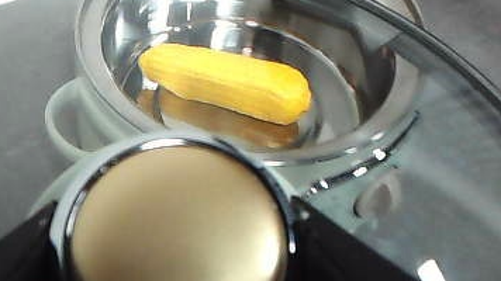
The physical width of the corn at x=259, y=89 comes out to 4 cm.
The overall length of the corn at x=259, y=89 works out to 13 cm.
